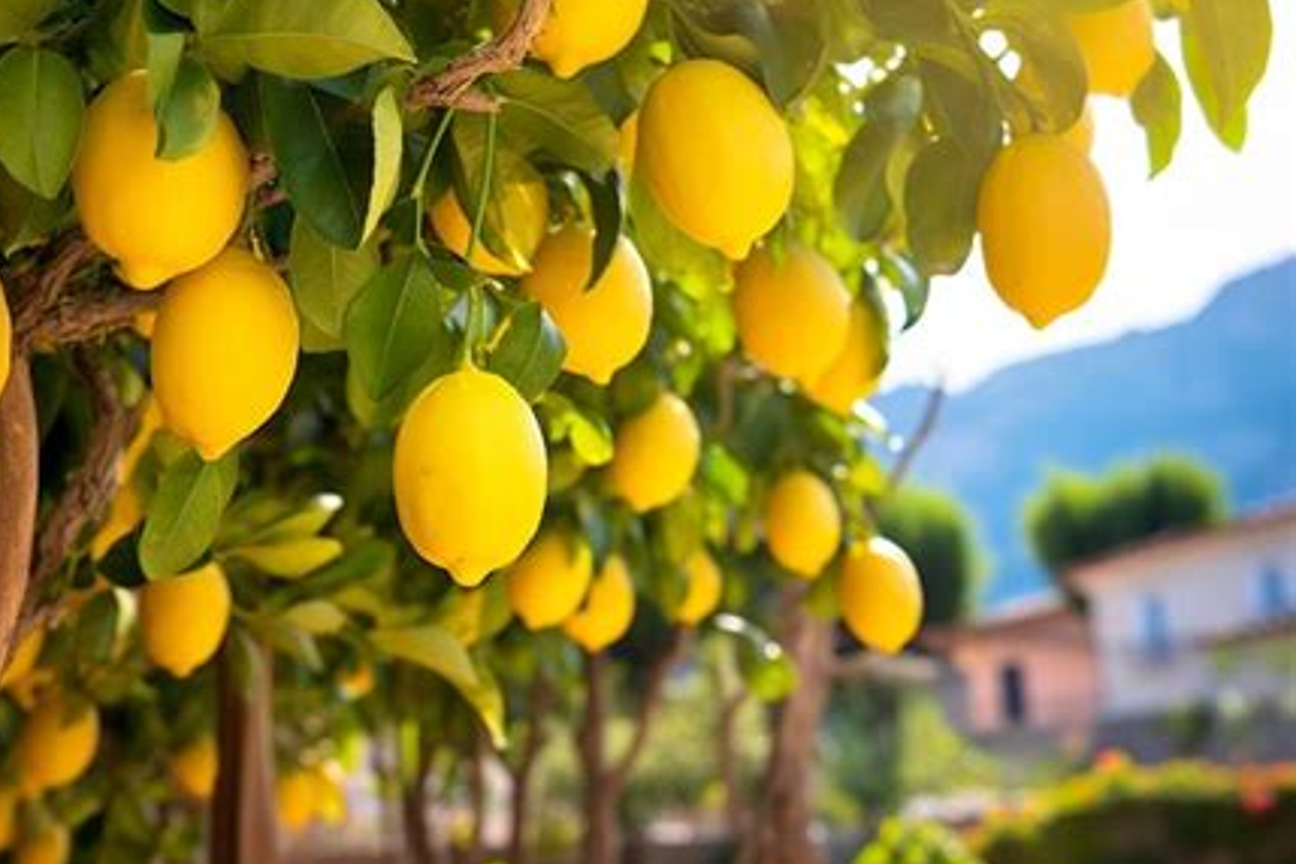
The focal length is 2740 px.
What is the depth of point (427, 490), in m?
1.061
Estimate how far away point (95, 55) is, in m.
1.123
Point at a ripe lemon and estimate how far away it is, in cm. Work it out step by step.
Position in the image: (155, 188)
Edge pixels: (95, 101), (206, 261)
Span in pixels = √((206 − 95)² + (261 − 101)²) = 195 px
Real span ≈ 7.5 cm
Distance = focal length × real span ÷ span in pixels = 2740 × 7.5 ÷ 195 = 105.4 cm
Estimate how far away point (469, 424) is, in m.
1.058
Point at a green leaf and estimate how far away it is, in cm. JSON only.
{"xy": [1221, 25], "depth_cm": 115.4}
